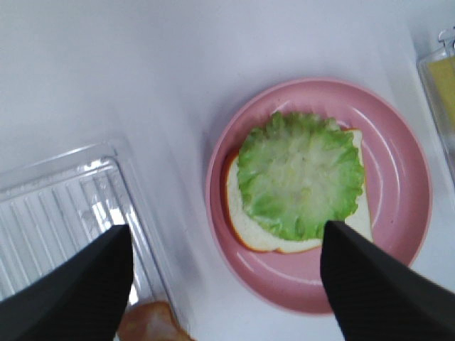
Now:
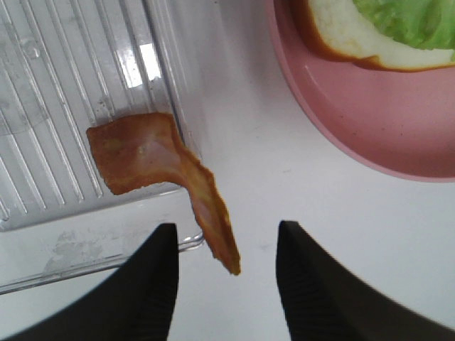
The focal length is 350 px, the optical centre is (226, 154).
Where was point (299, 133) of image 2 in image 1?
[248, 295]
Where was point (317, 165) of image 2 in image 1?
[264, 315]
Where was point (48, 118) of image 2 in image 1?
hidden
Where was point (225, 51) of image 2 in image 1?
[195, 254]
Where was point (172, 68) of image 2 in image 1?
[165, 270]
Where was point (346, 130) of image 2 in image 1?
[275, 290]
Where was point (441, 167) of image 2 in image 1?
hidden
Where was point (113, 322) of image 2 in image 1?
on the gripper
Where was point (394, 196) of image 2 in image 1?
[320, 328]
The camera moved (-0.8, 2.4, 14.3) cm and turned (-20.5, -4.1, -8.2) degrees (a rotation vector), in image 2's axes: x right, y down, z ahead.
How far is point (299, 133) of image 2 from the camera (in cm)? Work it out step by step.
Match in image 1: (248, 295)
Lens distortion: small
Corrected for the turn = (248, 295) rotated by (20.5, 4.1, 8.2) degrees = (261, 167)
Disparity in x = 261 − 299 = -38 px
Pixels from centre = 261 − 226 = 35 px
Depth = (focal length × move right − pixels from centre × move ahead) ÷ disparity = (350 × (-0.8) − 35 × 14.3) ÷ (-38) = (-280 − 500.5) ÷ (-38) = -780.5 ÷ (-38) = 20.5 cm
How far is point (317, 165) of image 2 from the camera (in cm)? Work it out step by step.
Match in image 1: (264, 315)
Lens distortion: small
Corrected for the turn = (264, 315) rotated by (20.5, 4.1, 8.2) degrees = (272, 186)
Disparity in x = 272 − 317 = -45 px
Pixels from centre = 272 − 226 = 46 px
Depth = (focal length × move right − pixels from centre × move ahead) ÷ disparity = (350 × (-0.8) − 46 × 14.3) ÷ (-45) = (-280 − 657.8) ÷ (-45) = -937.8 ÷ (-45) = 20.8 cm
